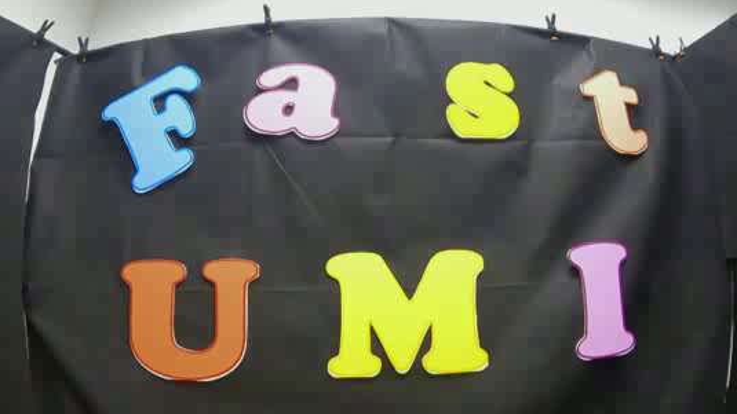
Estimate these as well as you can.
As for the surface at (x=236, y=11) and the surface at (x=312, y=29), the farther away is the surface at (x=236, y=11).
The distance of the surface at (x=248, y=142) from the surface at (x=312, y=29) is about 40.1cm.
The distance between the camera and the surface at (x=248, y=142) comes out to 93.3cm.
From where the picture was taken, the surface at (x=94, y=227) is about 83.4cm away.
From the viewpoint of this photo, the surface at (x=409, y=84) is 101.6cm away.
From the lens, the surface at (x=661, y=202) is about 91.1cm away.
